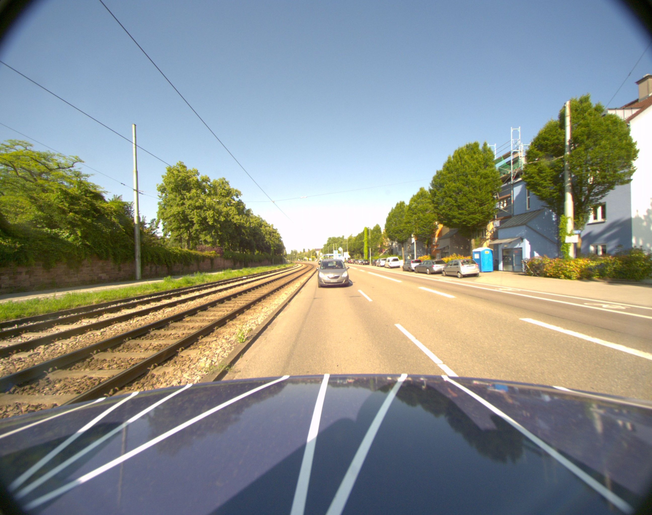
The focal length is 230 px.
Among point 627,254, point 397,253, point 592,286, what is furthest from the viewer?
point 397,253

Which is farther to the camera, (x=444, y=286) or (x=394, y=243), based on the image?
(x=394, y=243)

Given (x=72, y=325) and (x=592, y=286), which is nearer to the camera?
(x=72, y=325)

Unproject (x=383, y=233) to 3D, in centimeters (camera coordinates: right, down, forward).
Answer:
(1564, -734, 6409)

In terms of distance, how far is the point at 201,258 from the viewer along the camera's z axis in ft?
89.0

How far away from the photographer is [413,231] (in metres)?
34.8

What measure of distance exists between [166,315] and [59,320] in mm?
2785

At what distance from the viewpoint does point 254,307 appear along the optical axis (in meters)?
8.37

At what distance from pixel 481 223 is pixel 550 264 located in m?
10.5

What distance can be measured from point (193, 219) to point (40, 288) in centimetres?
2190

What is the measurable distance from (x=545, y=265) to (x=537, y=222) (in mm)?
5035

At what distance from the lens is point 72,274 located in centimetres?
1301

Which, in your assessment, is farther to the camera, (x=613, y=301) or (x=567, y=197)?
(x=567, y=197)

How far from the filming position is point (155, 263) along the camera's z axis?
19231 mm

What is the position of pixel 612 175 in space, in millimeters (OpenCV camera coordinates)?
(15024, -4459, 12080)

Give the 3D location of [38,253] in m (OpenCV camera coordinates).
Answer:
(-14.08, -0.33, 11.16)

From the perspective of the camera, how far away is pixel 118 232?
15.5m

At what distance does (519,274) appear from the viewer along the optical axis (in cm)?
1850

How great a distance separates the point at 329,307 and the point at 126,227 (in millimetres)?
17353

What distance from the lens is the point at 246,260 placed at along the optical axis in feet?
146

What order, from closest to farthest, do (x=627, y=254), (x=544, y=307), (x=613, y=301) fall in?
(x=544, y=307), (x=613, y=301), (x=627, y=254)

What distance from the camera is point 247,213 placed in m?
56.9

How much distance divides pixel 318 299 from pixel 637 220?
19.8 metres
